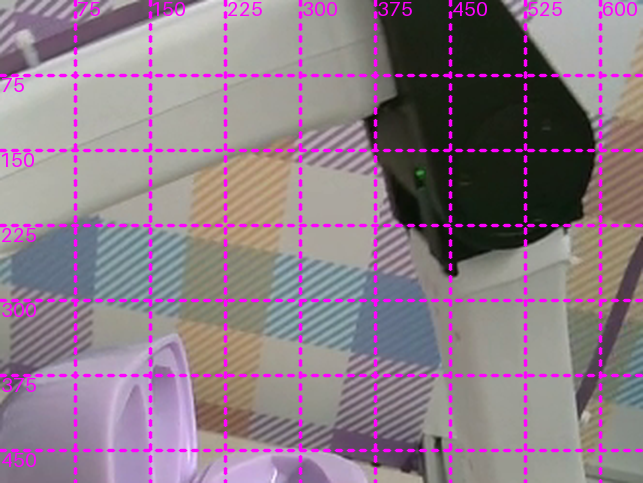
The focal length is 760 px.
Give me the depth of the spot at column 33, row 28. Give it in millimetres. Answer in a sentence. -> Along the camera's viewing axis, the spot at column 33, row 28 is 683mm out.
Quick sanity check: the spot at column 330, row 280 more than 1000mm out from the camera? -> no
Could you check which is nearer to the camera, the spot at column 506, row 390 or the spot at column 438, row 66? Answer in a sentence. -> In this photo, of the spot at column 506, row 390 and the spot at column 438, row 66, the one closer to the camera is the spot at column 438, row 66.
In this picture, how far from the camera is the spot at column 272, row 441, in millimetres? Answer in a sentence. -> As far as I can tell, the spot at column 272, row 441 is 787mm from the camera.
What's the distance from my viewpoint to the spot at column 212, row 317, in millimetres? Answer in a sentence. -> The z-distance from the camera to the spot at column 212, row 317 is 752mm.
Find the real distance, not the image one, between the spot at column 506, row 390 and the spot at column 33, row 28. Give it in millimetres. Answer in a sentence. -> In the real scene, the spot at column 506, row 390 and the spot at column 33, row 28 are separated by 545mm, point to point.
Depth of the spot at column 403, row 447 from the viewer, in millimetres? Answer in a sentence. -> The spot at column 403, row 447 lies at roughly 778mm from the camera.
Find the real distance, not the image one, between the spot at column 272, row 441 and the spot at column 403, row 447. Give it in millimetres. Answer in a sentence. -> Taking depth into account, the spot at column 272, row 441 and the spot at column 403, row 447 are 138mm apart.
